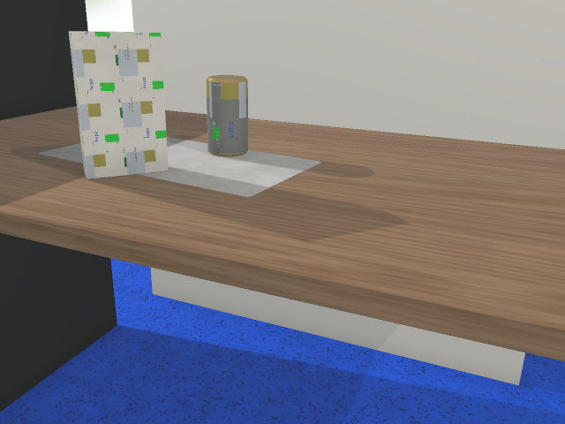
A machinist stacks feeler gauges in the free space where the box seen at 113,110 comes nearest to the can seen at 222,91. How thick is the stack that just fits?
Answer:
9 cm.
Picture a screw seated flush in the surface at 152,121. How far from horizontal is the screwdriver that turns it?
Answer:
0 deg.
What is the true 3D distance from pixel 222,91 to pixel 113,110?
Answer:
18 cm.
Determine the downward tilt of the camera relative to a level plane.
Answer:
20 deg.
